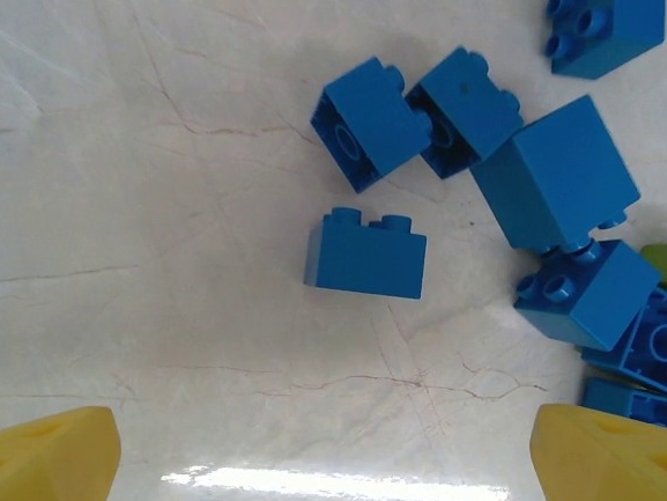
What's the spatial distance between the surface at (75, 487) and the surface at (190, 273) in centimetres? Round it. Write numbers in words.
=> eight centimetres
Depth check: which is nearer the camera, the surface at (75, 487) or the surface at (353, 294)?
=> the surface at (75, 487)
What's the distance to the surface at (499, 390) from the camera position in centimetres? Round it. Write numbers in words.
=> seventeen centimetres
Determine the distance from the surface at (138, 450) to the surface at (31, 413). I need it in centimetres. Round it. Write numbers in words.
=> four centimetres
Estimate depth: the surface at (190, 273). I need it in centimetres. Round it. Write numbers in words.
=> fifteen centimetres
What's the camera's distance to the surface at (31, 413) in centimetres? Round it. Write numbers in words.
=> fourteen centimetres
